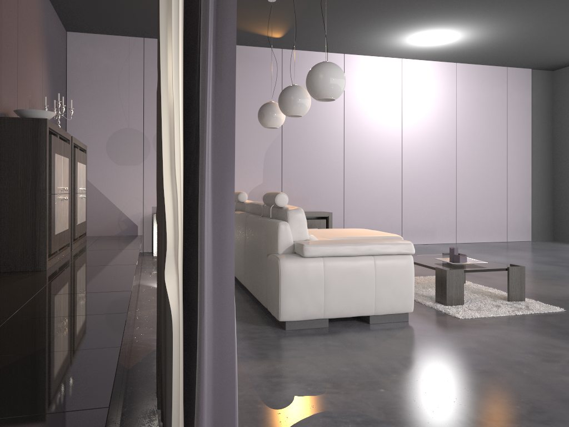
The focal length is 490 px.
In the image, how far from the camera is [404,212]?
26.0 ft

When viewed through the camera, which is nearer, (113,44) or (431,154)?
(113,44)

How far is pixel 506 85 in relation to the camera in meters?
8.44

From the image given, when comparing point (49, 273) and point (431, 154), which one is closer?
point (49, 273)

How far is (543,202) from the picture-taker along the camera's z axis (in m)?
8.66

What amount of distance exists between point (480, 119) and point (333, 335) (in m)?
6.48

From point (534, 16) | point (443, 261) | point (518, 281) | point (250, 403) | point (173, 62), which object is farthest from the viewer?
point (534, 16)

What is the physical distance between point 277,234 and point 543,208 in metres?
7.13

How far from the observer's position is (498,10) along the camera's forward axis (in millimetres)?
5819

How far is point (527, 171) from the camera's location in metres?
8.54

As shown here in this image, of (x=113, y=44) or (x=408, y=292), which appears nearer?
(x=408, y=292)

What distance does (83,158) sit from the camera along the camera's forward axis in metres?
5.26

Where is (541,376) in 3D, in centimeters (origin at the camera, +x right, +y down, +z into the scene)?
(120, 88, 230)

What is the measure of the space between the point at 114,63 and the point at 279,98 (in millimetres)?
3337

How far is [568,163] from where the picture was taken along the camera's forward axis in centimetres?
839

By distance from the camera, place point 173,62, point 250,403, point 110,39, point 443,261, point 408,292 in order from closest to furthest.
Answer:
point 173,62 < point 250,403 < point 408,292 < point 443,261 < point 110,39

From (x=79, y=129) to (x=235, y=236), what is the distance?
3398 millimetres

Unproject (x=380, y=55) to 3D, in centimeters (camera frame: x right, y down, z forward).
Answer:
(152, -210, 777)

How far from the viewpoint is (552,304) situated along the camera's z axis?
3782 millimetres

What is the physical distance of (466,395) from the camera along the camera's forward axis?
2.09 meters

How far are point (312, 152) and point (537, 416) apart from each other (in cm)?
583

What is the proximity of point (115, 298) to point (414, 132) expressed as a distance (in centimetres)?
635

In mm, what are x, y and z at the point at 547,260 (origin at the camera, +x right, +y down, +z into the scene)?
(3303, 897, 6191)
